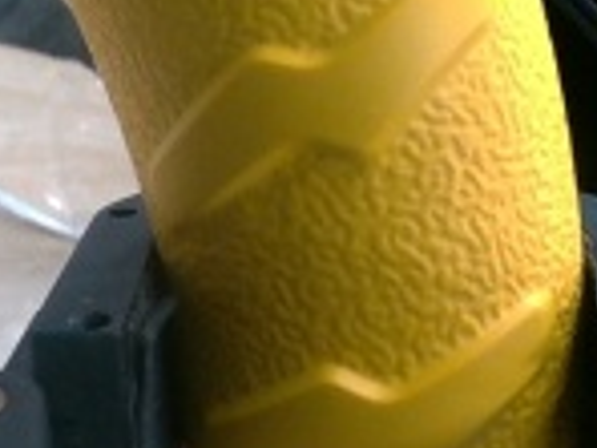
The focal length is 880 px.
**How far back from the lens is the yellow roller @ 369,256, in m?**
0.079 meters.

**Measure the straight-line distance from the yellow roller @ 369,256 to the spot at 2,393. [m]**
0.034 meters.

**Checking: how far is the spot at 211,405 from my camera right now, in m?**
0.087 meters.

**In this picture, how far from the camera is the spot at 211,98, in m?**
0.079 meters.

